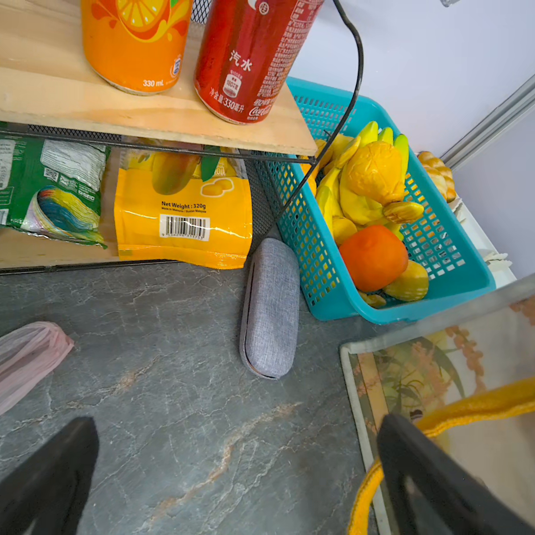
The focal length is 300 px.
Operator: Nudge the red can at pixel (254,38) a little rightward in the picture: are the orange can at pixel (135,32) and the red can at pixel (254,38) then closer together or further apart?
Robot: further apart
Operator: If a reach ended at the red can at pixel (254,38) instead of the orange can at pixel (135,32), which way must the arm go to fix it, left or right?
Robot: left
